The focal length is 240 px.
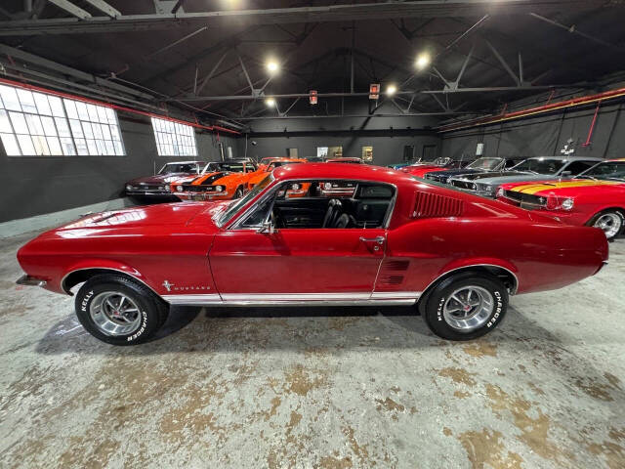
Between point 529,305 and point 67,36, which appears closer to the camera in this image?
point 529,305

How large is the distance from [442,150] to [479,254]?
2175cm

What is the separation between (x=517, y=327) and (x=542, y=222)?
1.10m

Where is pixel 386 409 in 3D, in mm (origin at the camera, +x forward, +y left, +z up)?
(1606, -493, -1173)

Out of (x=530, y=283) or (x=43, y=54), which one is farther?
(x=43, y=54)

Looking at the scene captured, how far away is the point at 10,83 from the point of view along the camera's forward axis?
213 inches

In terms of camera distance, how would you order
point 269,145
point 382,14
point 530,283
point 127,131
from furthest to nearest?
point 269,145 → point 127,131 → point 382,14 → point 530,283

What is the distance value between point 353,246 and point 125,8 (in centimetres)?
774

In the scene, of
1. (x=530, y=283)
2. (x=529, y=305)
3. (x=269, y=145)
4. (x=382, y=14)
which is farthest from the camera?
(x=269, y=145)

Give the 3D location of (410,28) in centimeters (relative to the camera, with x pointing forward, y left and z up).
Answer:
(882, -361, 755)

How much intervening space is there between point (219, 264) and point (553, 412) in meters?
2.54

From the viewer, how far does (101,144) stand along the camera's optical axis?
8102mm

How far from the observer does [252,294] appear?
2.07 metres

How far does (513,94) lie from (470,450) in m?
16.7

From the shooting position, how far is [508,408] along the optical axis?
161cm

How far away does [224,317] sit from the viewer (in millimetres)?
2559

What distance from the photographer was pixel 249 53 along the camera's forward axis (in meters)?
9.64

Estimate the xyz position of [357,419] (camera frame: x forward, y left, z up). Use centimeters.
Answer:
(155, -29, -119)

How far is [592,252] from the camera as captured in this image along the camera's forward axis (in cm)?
201

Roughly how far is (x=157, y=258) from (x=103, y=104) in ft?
29.0

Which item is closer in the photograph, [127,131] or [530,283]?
[530,283]

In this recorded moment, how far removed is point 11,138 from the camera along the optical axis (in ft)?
18.8

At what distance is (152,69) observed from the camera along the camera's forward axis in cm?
823
